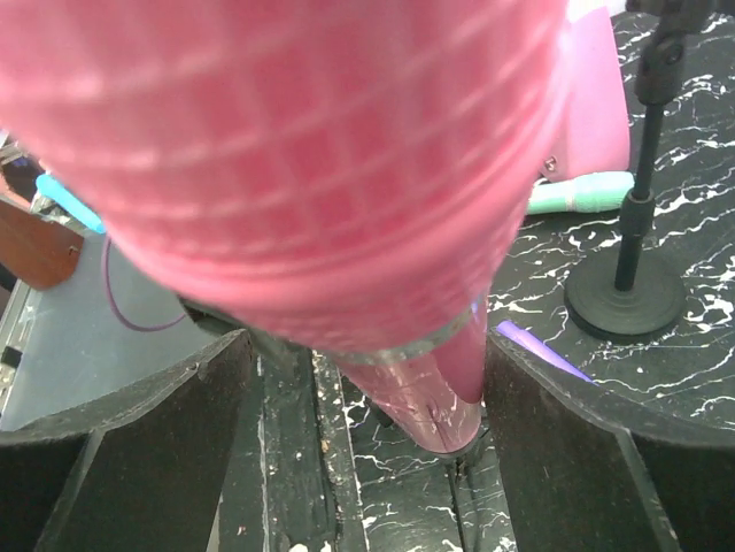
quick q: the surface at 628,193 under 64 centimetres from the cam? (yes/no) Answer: yes
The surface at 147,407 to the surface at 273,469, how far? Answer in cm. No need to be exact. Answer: about 44 centimetres
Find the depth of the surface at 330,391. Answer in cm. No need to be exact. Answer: about 52 centimetres
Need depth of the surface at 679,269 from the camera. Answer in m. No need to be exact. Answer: about 0.46 metres
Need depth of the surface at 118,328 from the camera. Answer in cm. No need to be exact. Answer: about 69 centimetres
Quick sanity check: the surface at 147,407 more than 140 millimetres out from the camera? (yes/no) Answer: no
